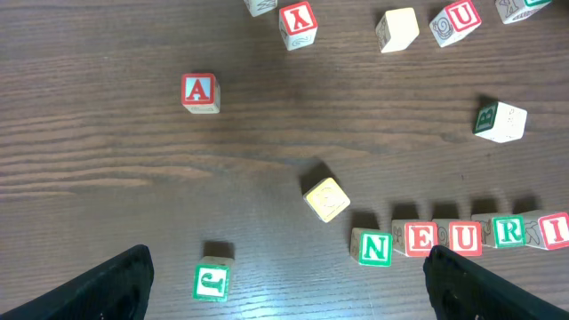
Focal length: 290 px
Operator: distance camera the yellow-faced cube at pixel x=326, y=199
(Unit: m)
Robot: 0.260
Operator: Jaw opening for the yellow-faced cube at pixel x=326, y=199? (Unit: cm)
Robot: 3.1
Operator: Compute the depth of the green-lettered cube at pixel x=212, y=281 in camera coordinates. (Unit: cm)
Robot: 24.7
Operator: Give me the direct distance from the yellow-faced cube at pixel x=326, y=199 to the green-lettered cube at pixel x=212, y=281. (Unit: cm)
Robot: 12.2
